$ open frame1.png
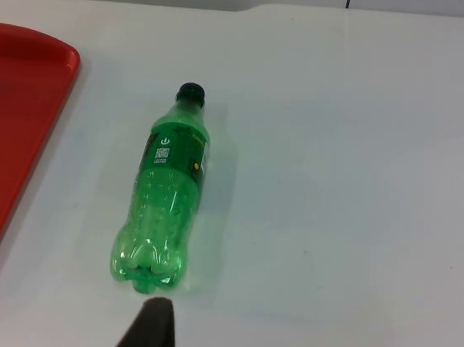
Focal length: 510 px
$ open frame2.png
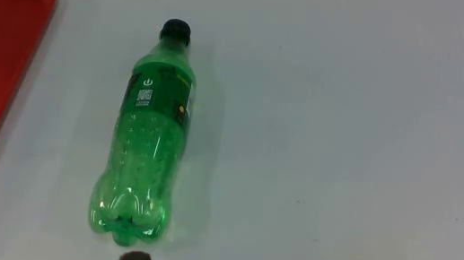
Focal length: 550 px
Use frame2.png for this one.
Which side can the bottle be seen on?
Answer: left
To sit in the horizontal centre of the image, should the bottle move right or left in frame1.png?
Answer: right
